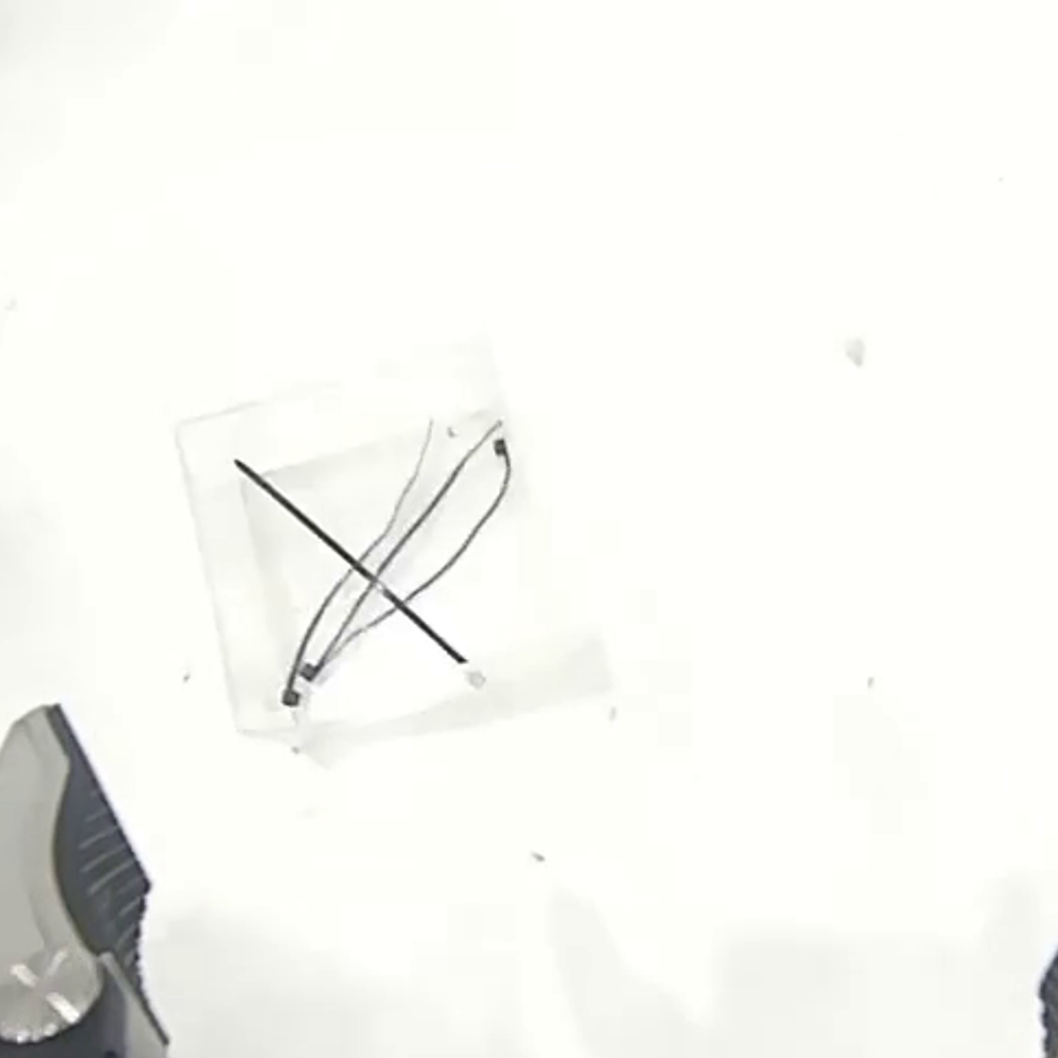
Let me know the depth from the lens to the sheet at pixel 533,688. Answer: Its depth is about 31.0 centimeters.
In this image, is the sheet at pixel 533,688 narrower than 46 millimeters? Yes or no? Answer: No.
